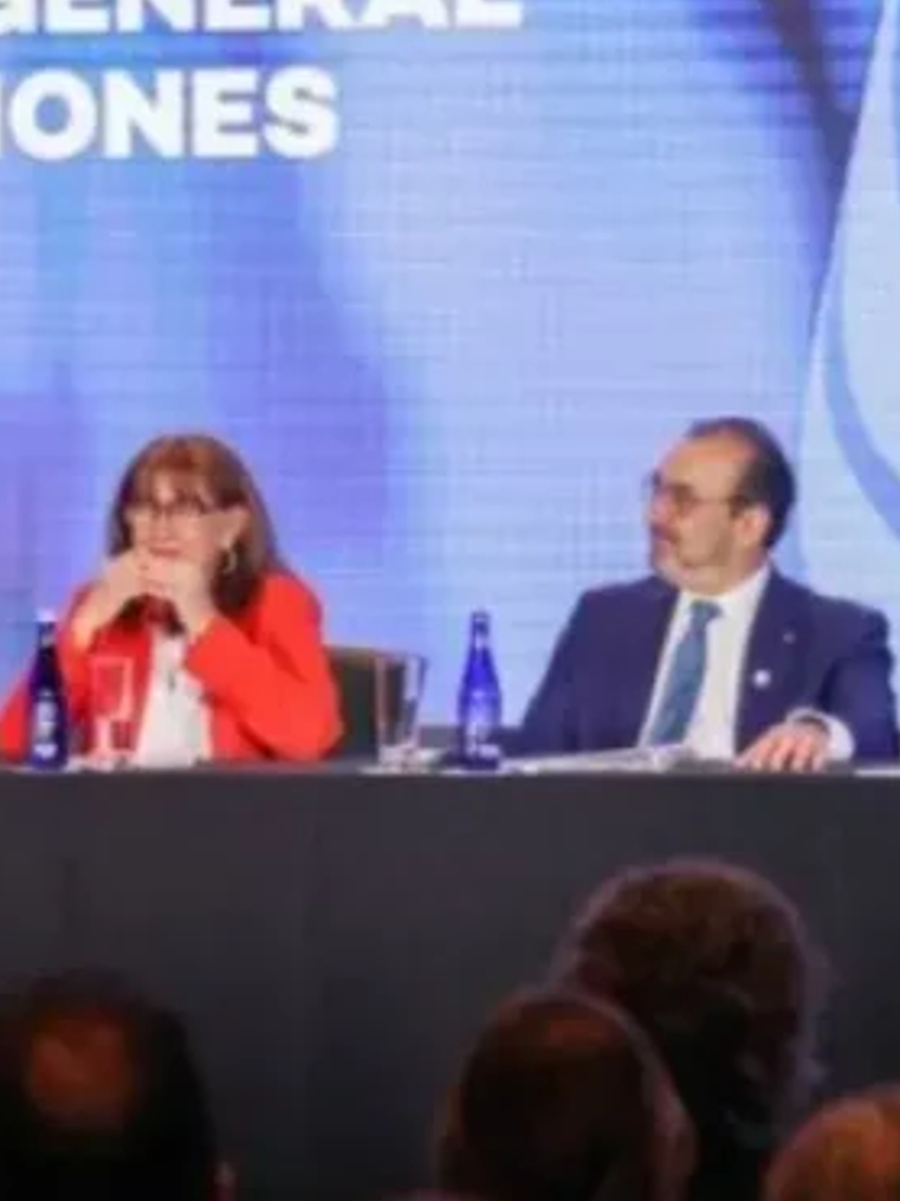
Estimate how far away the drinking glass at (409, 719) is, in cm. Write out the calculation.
Edge pixels: (400, 655), (403, 770)
Real size ~ 15.6 cm
Size in pixels = sqrt((403 - 400)**2 + (770 - 655)**2) = 115 px
Focal length ~ 8380 px
Depth = focal length * real size / size in pixels = 8380 * 15.6 / 115 = 1136.8 cm
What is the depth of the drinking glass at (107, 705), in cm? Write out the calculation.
Edge pixels: (116, 654), (108, 769)
Real size ~ 15.9 cm
Size in pixels = sqrt((116 - 108)**2 + (769 - 654)**2) = 115 px
Depth = focal length * real size / size in pixels = 8380 * 15.9 / 115 = 1158.6 cm
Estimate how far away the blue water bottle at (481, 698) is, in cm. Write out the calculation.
Edge pixels: (482, 609), (477, 769)
Real size ~ 21.4 cm
Size in pixels = sqrt((482 - 477)**2 + (769 - 609)**2) = 160 px
Depth = focal length * real size / size in pixels = 8380 * 21.4 / 160 = 1120.8 cm
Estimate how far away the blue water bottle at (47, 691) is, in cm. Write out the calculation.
Edge pixels: (52, 615), (47, 770)
Real size ~ 20.3 cm
Size in pixels = sqrt((52 - 47)**2 + (770 - 615)**2) = 155 px
Depth = focal length * real size / size in pixels = 8380 * 20.3 / 155 = 1097.5 cm
